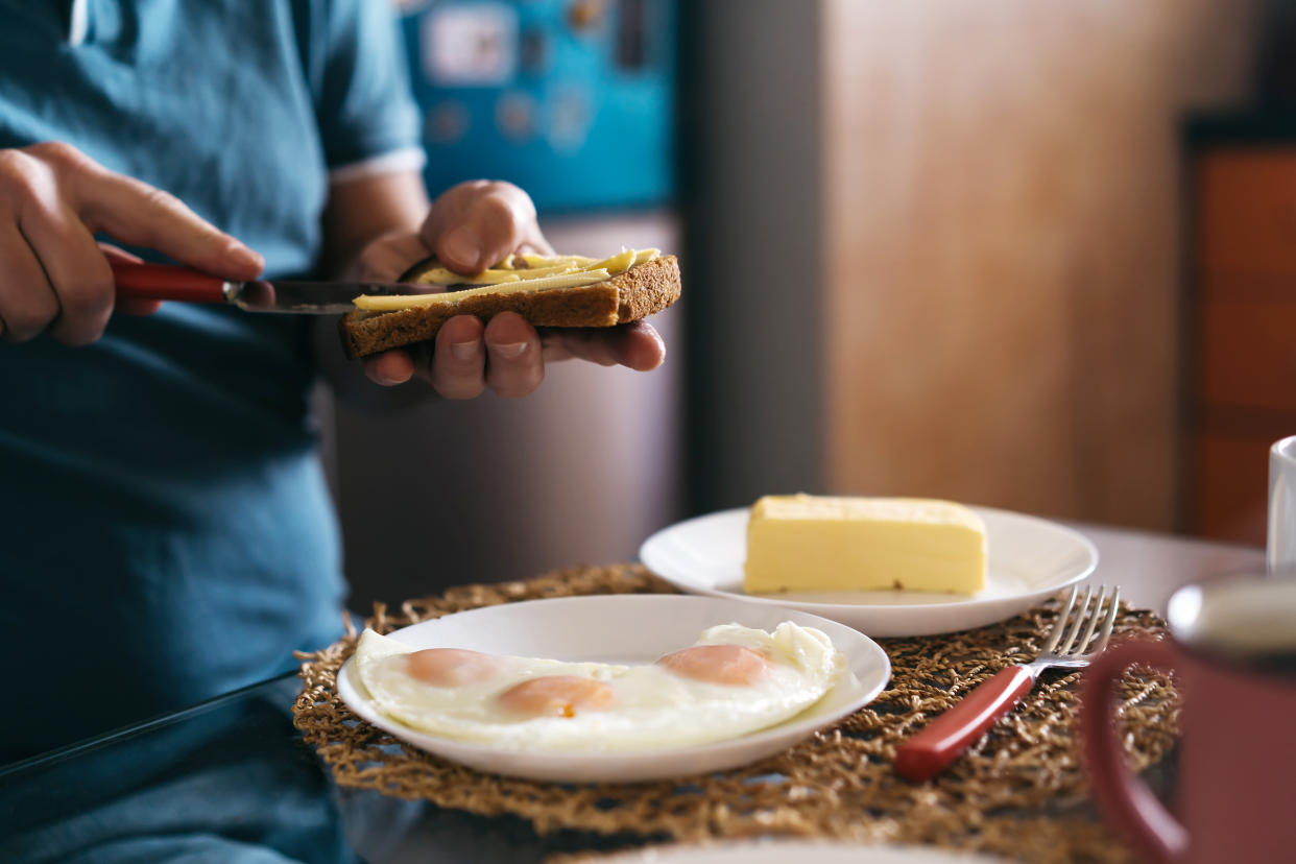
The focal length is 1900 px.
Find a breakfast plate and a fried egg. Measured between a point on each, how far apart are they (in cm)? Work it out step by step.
Breakfast plate: pixel (621, 645), depth ≈ 79.4 cm
Fried egg: pixel (603, 692), depth ≈ 68.1 cm
Difference across the image ≈ 0.6 cm
Depth difference = 79.4 − 68.1 = 11.3 cm
Straight-line distance = √(difference across the image² + depth difference²) = √(0.6² + 11.3²) = 11.3 cm
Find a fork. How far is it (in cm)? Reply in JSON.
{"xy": [1010, 687], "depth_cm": 71.8}
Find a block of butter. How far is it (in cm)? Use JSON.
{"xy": [862, 545], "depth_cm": 86.9}
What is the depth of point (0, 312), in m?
0.858
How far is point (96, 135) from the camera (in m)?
1.024
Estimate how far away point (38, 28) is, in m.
0.994
